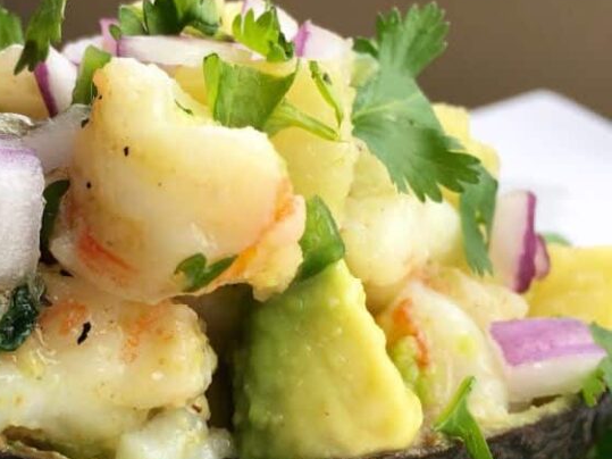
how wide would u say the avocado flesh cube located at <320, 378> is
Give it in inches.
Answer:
0.9 inches
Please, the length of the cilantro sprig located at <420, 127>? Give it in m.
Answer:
0.037 meters
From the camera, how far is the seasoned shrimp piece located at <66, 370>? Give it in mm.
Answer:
235 millimeters
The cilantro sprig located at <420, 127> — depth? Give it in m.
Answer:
0.268 meters
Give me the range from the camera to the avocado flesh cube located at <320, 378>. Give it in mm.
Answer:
243 millimeters
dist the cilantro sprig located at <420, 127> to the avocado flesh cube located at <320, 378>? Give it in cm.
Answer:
4.3 centimeters
